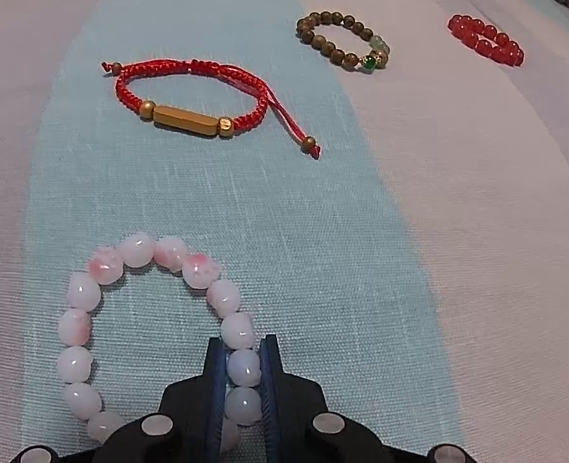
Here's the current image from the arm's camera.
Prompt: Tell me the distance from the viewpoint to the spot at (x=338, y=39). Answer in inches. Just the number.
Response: 8.7

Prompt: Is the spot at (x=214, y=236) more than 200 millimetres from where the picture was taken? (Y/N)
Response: N

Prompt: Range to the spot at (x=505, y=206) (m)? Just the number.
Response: 0.169

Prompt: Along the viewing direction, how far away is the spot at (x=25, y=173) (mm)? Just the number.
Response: 140

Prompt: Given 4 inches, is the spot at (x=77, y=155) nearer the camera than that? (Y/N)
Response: N

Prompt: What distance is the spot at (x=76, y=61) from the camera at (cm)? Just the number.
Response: 18.6

